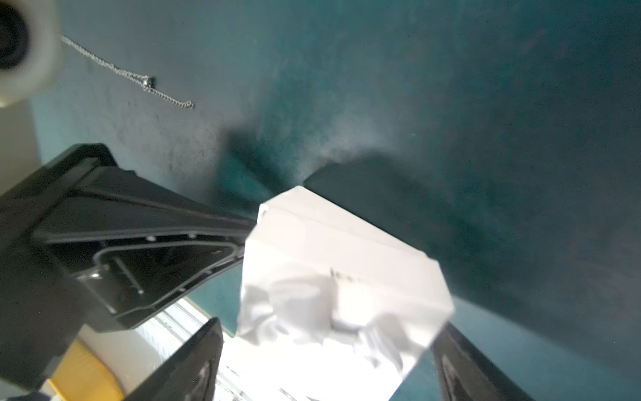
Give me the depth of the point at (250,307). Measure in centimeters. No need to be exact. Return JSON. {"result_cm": 9}
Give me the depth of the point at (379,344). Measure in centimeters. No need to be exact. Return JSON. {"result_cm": 8}
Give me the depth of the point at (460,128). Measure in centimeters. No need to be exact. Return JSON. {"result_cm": 9}
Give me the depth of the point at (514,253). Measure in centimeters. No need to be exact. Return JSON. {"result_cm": 9}
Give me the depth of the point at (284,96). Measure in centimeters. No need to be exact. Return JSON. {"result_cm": 12}
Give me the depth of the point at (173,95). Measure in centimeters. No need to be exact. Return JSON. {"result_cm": 16}
